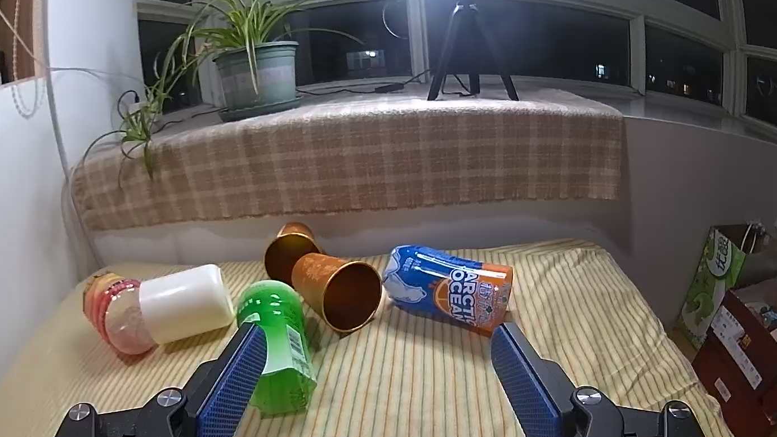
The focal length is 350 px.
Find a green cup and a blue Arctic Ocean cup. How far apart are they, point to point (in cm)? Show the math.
Green cup: at (280, 343), depth ≈ 24.9 cm
Blue Arctic Ocean cup: at (453, 289), depth ≈ 30.5 cm
Difference across the image ≈ 14.7 cm
Depth difference = 30.5 - 24.9 = 5.6 cm
Straight-line distance = √(difference across the image² + depth difference²) = √(14.7² + 5.6²) = 15.7 cm
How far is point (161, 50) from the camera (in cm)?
76.2
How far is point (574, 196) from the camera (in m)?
0.426
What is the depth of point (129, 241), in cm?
50.4
